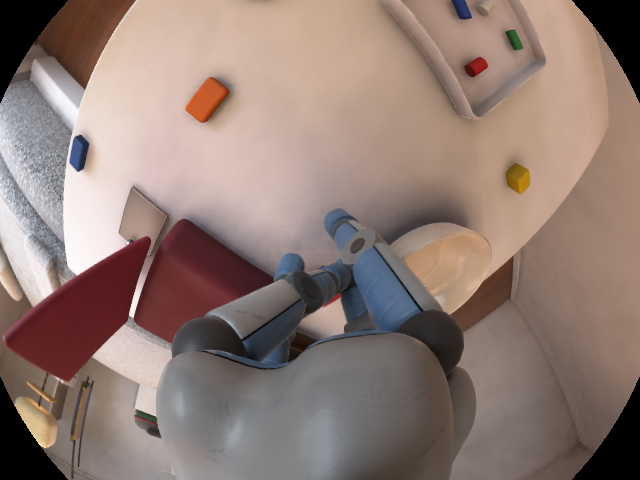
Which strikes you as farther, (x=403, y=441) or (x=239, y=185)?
(x=239, y=185)

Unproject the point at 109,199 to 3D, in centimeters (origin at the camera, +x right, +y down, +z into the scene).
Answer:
(-21.7, -4.2, 13.5)

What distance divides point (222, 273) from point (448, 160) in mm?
217

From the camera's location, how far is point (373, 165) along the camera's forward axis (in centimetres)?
15.4

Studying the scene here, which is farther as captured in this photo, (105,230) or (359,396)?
(105,230)

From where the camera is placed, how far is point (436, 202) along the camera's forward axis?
0.18 meters

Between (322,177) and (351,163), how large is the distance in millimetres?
25

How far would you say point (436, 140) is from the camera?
0.14 metres

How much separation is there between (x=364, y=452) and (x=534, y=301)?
281.1cm

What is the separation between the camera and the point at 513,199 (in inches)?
7.27

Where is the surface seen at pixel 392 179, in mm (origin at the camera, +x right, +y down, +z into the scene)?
(60, -50, 163)

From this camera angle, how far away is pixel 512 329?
6.212 ft

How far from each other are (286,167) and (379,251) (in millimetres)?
102

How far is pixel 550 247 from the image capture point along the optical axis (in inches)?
32.56

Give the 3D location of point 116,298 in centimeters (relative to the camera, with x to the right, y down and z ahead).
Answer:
(-16.8, 4.8, 11.0)

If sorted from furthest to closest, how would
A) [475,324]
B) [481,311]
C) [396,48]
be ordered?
1. [475,324]
2. [481,311]
3. [396,48]

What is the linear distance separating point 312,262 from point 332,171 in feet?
0.31

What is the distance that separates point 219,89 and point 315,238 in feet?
0.48

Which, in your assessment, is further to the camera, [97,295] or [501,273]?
[501,273]

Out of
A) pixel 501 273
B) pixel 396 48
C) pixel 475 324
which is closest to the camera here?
pixel 396 48

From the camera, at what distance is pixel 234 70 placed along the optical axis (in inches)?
3.96

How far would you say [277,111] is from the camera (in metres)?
0.12

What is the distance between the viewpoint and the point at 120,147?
11.1 centimetres
